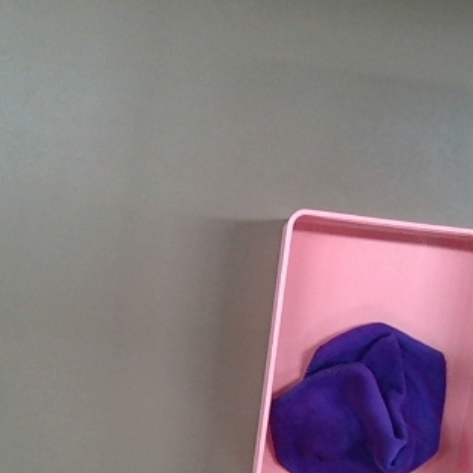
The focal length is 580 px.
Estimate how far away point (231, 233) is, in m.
0.58
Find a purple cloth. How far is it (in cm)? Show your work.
Pixel: (355, 425)
Edges: (309, 365), (422, 461)
Size in the image = √((422 − 309)² + (461 − 365)²) = 148 px
Physical size ≈ 15.0 cm
Distance = focal length × physical size / size in the image = 580 × 15.0 / 148 = 58.8 cm
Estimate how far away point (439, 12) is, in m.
0.54
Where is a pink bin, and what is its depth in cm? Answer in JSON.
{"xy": [472, 292], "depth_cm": 59.4}
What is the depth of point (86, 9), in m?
0.53
